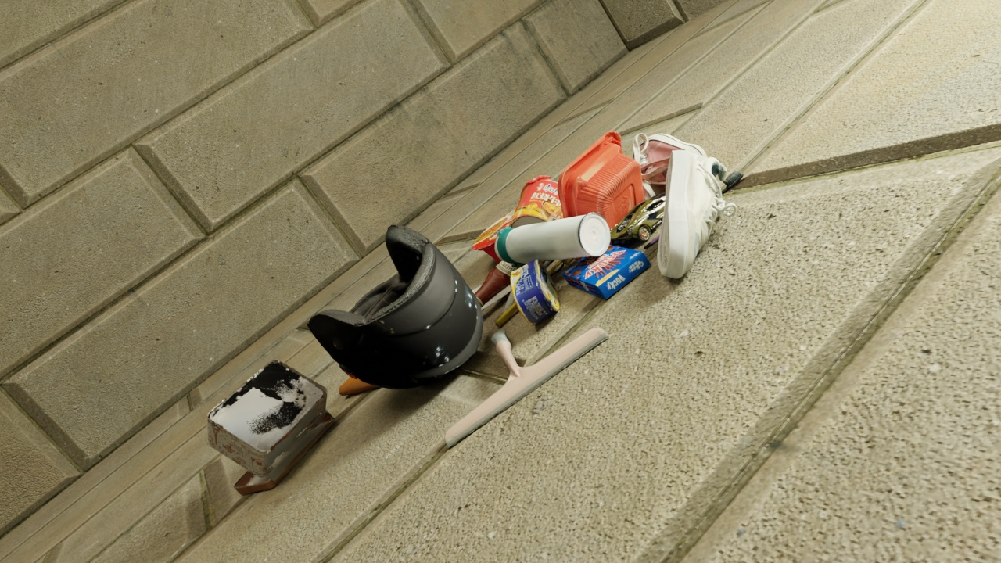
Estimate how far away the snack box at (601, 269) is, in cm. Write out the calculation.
Opposite edges: (579, 289), (644, 253)
Physical size parallel to the image plane ≈ 11.2 cm
Size in pixels = √((644 - 579)² + (289 - 253)²) = 74 px
Focal length ≈ 720 px
Distance from the camera = focal length × physical size / size in pixels = 720 × 11.2 / 74 = 109.0 cm
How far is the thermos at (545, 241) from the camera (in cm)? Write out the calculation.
Opposite edges: (494, 246), (610, 233)
Physical size parallel to the image plane ≈ 19.1 cm
Size in pixels = √((610 - 494)² + (246 - 233)²) = 117 px
Distance from the camera = focal length × physical size / size in pixels = 720 × 19.1 / 117 = 117.5 cm
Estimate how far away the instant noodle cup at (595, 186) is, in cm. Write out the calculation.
Opposite edges: (564, 216), (633, 158)
Physical size parallel to the image plane ≈ 14.9 cm
Size in pixels = √((633 - 564)² + (216 - 158)²) = 90 px
Distance from the camera = focal length × physical size / size in pixels = 720 × 14.9 / 90 = 119.2 cm
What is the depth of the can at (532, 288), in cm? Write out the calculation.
Opposite edges: (521, 266), (547, 317)
Physical size parallel to the image plane ≈ 9.0 cm
Size in pixels = √((547 - 521)² + (317 - 266)²) = 57 px
Distance from the camera = focal length × physical size / size in pixels = 720 × 9.0 / 57 = 113.7 cm
